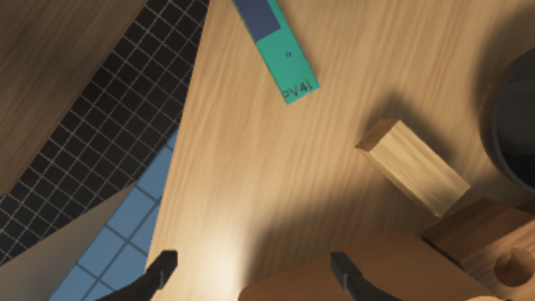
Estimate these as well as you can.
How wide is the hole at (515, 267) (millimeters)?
29

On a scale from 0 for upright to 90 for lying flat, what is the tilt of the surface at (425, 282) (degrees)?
0

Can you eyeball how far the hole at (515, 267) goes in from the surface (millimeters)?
23

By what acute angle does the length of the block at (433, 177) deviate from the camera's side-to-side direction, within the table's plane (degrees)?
42

